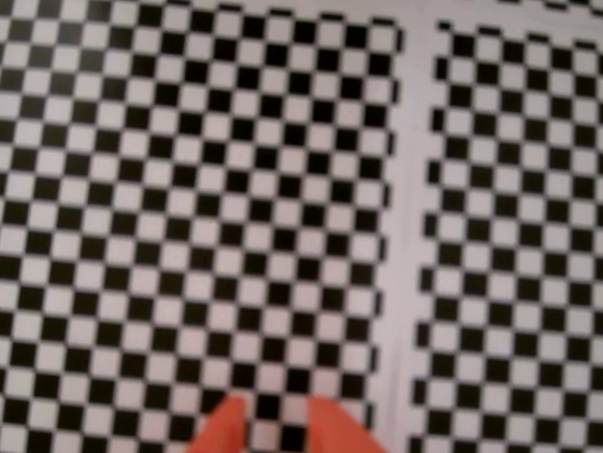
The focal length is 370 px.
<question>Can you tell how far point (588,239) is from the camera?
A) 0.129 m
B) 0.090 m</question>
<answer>B</answer>
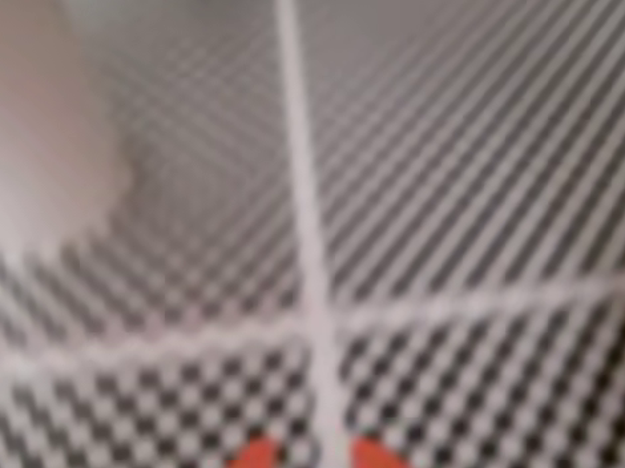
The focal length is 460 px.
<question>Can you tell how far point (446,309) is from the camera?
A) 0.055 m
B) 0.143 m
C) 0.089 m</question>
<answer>B</answer>
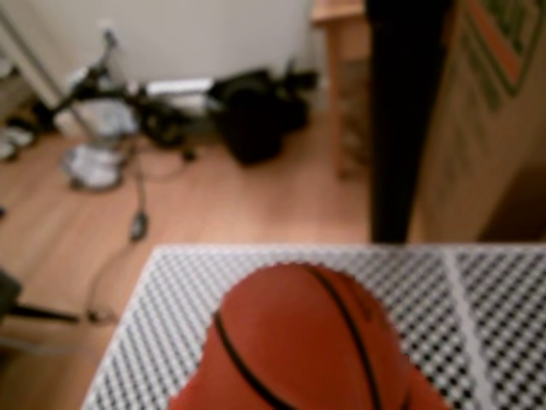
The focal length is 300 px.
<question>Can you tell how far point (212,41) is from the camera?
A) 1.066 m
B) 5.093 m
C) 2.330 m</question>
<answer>A</answer>
